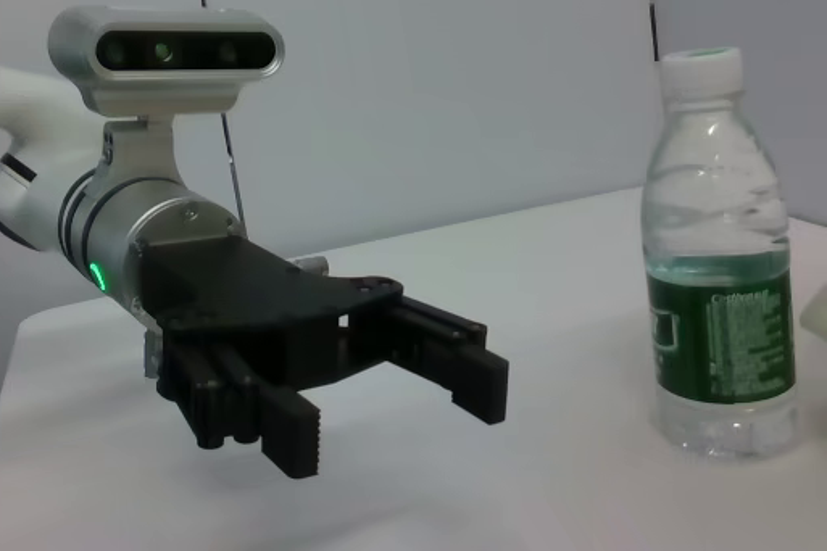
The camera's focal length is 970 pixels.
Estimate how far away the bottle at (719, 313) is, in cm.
41.9
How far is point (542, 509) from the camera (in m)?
0.416
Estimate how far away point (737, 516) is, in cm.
39.2
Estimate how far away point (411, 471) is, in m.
0.464
